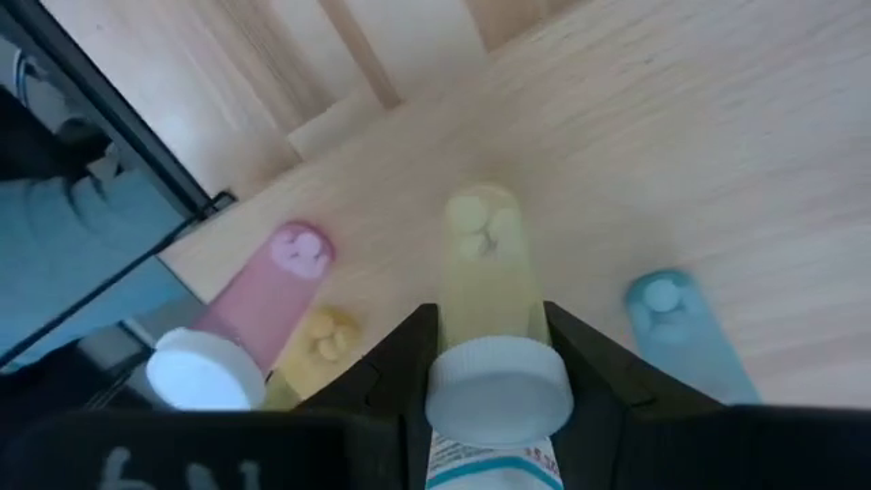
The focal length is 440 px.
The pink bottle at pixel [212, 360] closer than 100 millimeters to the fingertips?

Yes

